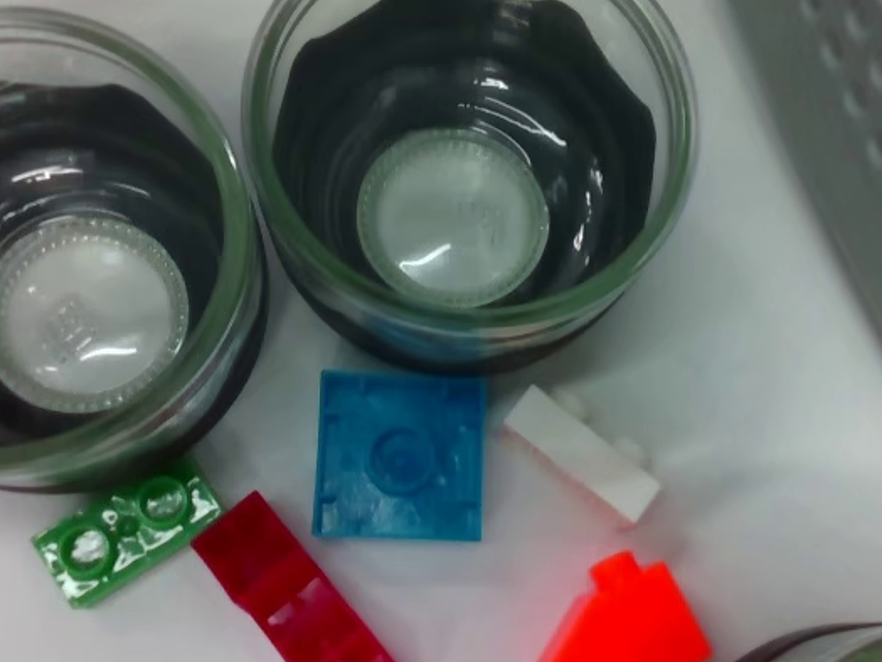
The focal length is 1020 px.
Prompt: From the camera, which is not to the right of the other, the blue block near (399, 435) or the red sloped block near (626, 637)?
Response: the blue block

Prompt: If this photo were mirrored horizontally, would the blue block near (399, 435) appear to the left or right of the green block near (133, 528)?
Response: left

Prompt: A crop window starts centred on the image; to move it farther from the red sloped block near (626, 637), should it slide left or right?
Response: left

